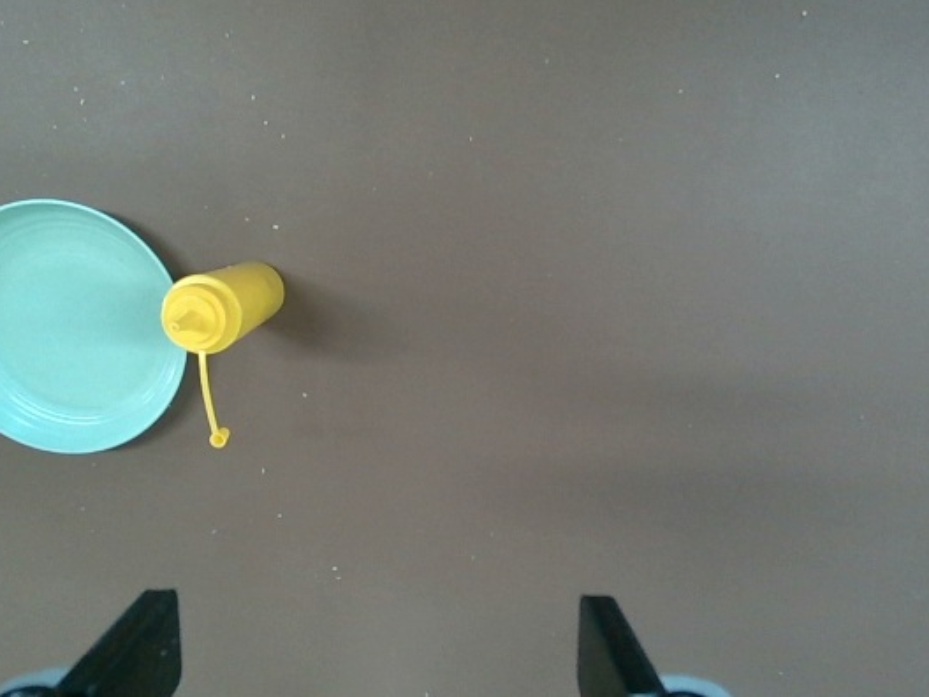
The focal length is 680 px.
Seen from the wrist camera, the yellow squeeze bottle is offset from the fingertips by 114 millimeters left.
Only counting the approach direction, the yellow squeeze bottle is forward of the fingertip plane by 243 millimeters.
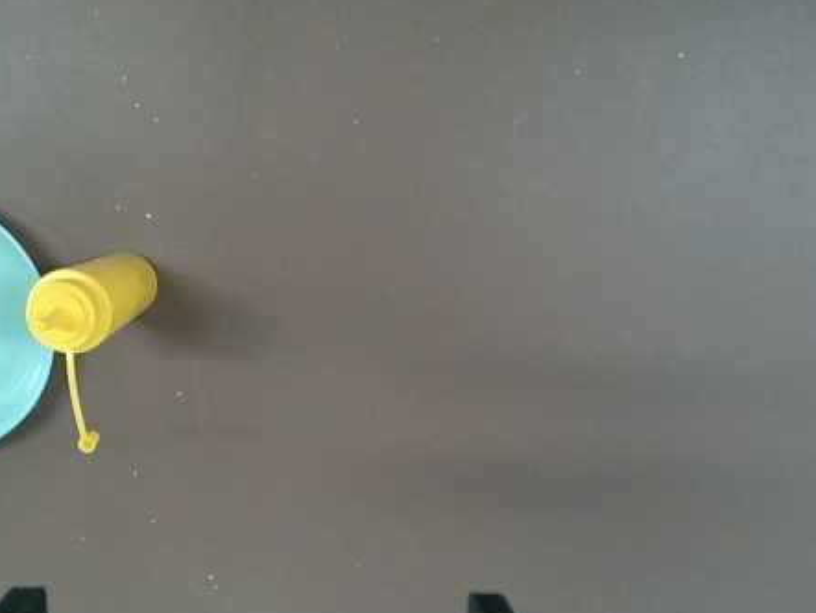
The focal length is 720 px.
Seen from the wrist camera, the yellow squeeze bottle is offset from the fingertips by 112 millimeters left.
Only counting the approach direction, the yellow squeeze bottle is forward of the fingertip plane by 235 millimeters.
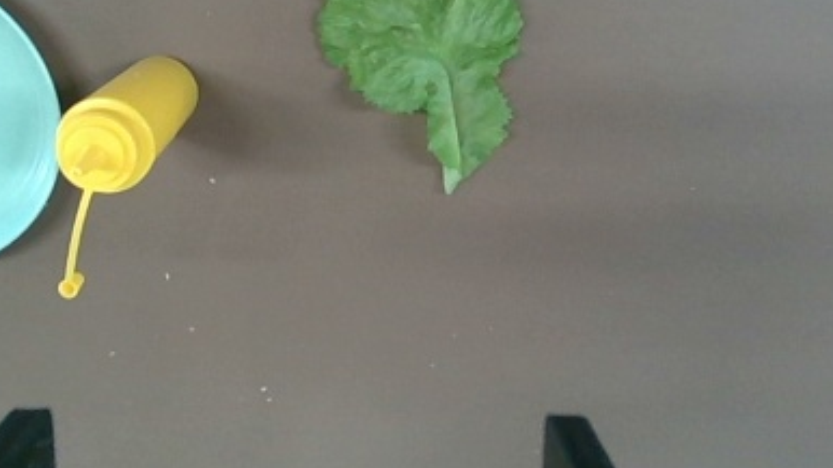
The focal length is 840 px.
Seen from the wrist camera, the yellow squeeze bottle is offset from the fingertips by 104 millimeters left.
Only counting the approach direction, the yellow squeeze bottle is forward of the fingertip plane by 227 millimeters.
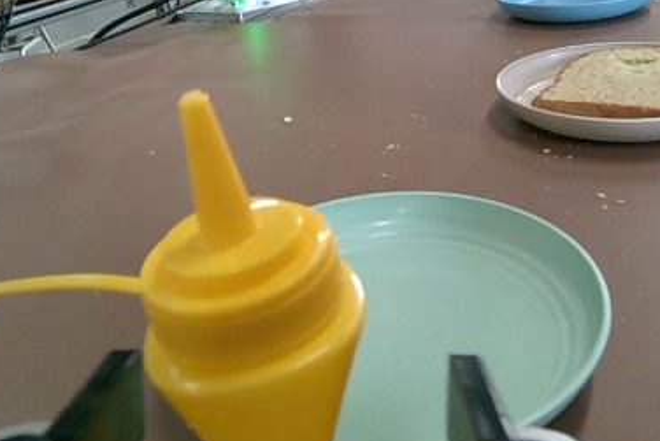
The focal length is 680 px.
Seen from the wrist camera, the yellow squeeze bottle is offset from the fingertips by 5 millimeters left.
